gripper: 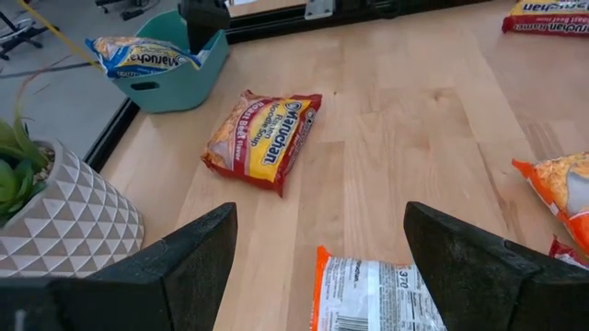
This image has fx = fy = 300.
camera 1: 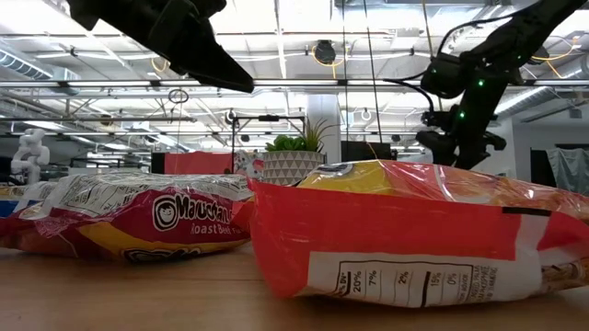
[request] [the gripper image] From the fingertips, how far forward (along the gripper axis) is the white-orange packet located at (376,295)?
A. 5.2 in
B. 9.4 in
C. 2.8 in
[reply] C
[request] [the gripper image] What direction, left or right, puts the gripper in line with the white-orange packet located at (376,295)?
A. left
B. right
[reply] B
